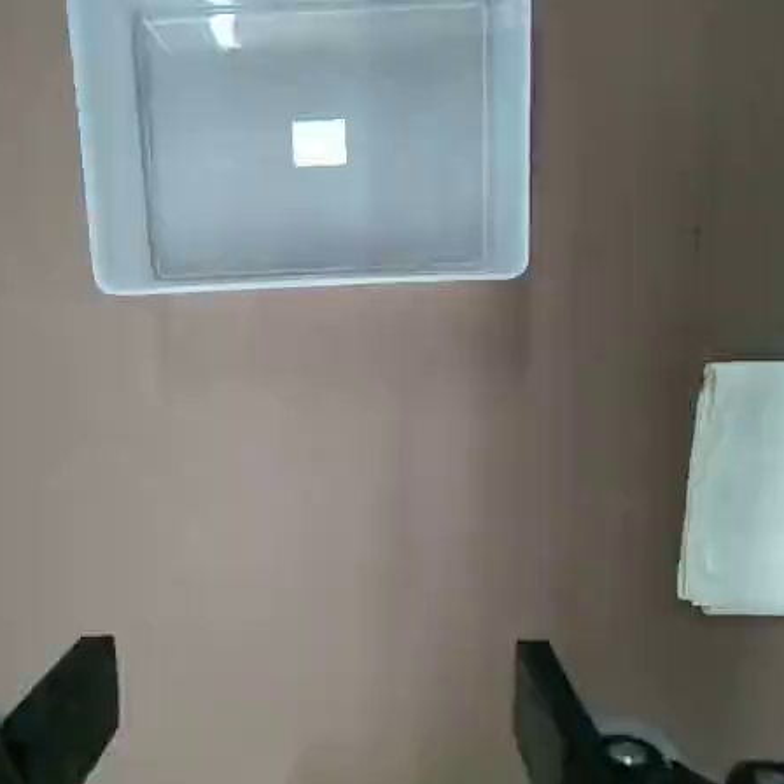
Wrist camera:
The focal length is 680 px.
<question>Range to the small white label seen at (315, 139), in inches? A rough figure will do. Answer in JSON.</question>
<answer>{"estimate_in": 23}</answer>
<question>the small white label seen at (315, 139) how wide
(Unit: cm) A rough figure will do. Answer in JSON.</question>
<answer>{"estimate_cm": 4}</answer>
